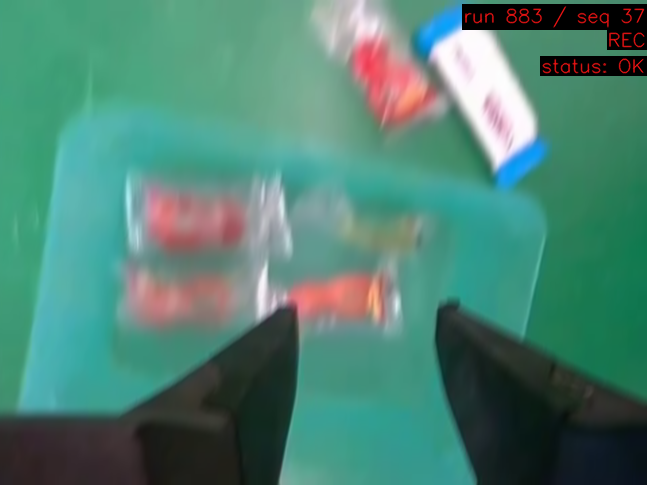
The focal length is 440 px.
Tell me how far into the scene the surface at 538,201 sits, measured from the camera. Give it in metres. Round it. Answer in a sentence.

Looking through the camera, the surface at 538,201 is about 0.25 m away.

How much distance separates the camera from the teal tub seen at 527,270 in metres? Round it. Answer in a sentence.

The range from the camera to the teal tub seen at 527,270 is 0.25 m.

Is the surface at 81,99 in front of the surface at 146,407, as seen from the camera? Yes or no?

No

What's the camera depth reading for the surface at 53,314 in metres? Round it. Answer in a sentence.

Relative to the camera, the surface at 53,314 sits at a depth of 0.20 m.

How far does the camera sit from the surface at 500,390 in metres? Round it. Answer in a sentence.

The depth of the surface at 500,390 is 0.07 m.

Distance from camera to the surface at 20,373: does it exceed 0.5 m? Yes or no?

No

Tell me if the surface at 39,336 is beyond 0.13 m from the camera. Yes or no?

Yes

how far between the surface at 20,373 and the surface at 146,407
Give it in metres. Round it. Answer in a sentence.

The distance separating the surface at 20,373 and the surface at 146,407 is roughly 0.19 m.

